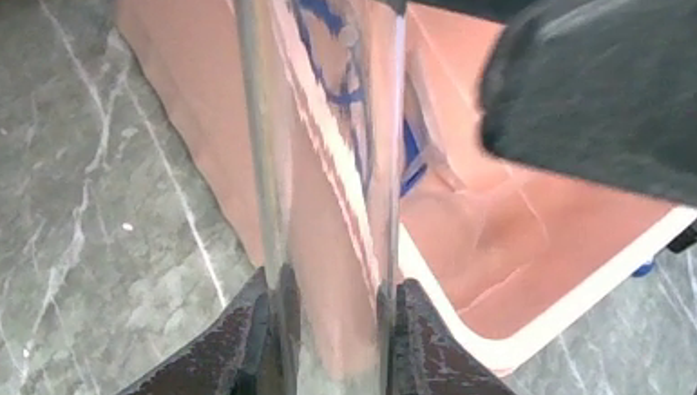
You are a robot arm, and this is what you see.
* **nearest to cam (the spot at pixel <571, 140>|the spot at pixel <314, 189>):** spot at pixel <571, 140>
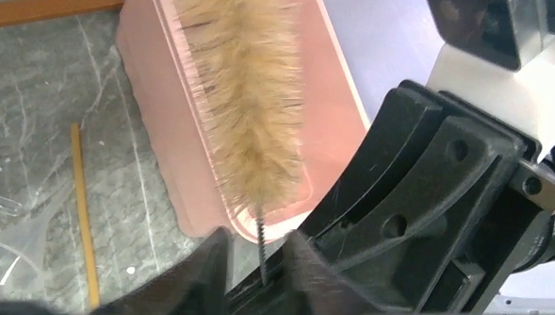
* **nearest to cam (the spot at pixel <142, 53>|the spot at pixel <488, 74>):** spot at pixel <488, 74>
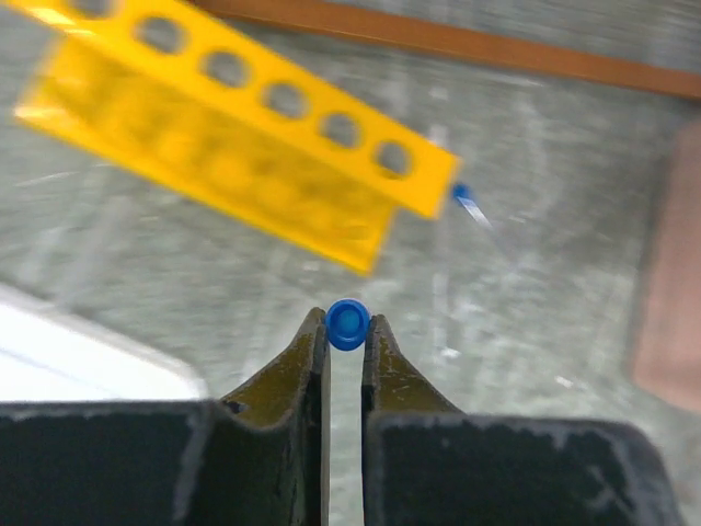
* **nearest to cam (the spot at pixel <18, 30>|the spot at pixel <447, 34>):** spot at pixel <18, 30>
